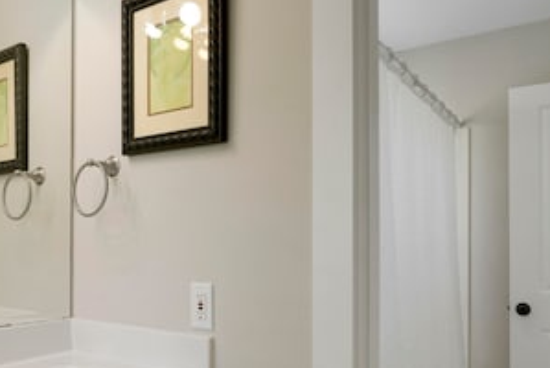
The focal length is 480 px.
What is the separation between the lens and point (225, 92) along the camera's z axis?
119cm

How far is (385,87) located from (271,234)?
88cm

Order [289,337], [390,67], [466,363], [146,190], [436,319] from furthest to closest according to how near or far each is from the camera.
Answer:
[466,363] → [436,319] → [390,67] → [146,190] → [289,337]

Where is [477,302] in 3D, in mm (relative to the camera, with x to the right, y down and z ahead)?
(1150, 693, 2723)

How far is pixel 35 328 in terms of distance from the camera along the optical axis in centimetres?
134

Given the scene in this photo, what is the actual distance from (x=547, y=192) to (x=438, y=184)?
1.96 feet

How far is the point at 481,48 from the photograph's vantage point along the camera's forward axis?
114 inches

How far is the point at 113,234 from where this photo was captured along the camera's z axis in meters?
1.38

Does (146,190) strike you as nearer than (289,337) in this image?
No

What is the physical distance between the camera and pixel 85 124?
1489mm

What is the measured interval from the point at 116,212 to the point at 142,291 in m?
0.25

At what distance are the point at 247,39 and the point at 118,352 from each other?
0.92m

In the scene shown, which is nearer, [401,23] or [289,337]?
[289,337]

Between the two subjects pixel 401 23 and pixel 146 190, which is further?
pixel 401 23

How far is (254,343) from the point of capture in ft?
3.56

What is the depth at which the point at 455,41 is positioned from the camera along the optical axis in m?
2.98

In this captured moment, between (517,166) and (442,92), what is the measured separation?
668 millimetres

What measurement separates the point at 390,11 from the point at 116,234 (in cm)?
196

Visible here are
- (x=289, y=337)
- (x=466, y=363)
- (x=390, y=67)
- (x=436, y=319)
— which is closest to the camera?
(x=289, y=337)

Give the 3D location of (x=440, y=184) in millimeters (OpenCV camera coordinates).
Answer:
(794, 21, 2368)

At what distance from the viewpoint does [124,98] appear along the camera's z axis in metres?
1.37

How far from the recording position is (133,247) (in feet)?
4.35

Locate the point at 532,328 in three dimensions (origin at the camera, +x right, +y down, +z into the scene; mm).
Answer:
(1303, 746, 2418)
